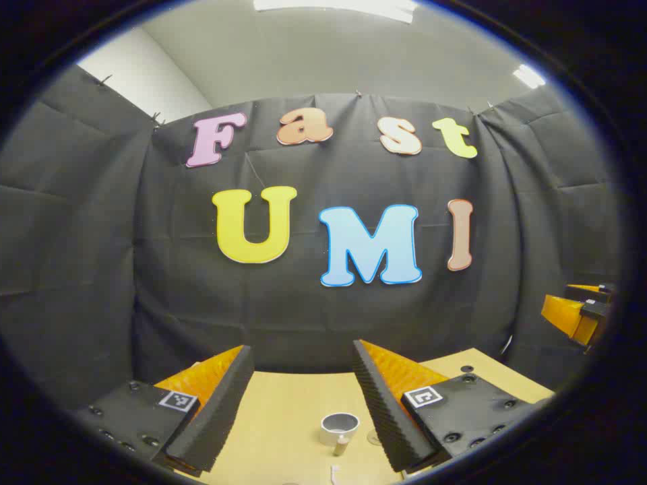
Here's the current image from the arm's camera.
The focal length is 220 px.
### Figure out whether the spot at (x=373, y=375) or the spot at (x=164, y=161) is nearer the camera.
the spot at (x=373, y=375)

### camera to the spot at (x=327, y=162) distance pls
approx. 0.73 m

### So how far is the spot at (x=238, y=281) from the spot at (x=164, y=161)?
approx. 0.71 m

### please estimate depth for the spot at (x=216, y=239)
approx. 0.70 m

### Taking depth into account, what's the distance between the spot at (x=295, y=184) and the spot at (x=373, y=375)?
approx. 0.71 m

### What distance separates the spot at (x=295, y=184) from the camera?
approx. 0.72 m

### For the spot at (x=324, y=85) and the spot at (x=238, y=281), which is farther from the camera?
the spot at (x=324, y=85)

